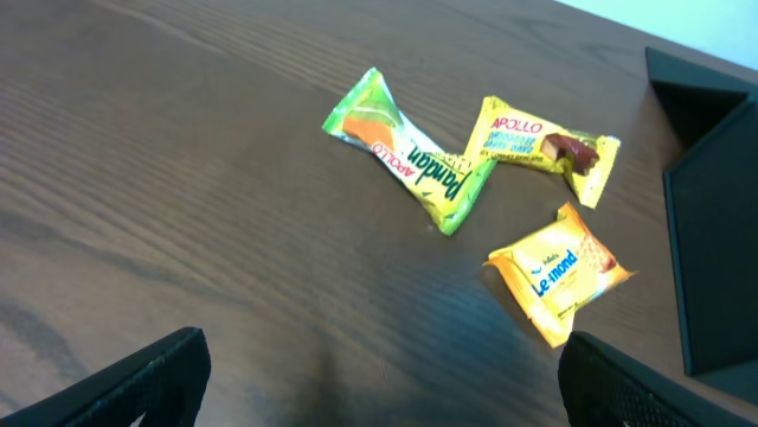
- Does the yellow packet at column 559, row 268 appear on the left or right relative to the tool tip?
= right
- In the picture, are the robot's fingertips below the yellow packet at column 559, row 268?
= yes
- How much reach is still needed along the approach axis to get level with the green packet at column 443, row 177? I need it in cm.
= 15.6
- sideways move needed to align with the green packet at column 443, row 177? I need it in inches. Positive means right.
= 1.5
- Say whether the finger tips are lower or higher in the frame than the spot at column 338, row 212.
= lower
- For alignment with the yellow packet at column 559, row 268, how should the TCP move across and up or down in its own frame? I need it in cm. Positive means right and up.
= [10.1, -5.2]
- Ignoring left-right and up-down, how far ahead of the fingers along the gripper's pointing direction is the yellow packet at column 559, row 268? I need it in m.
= 0.112
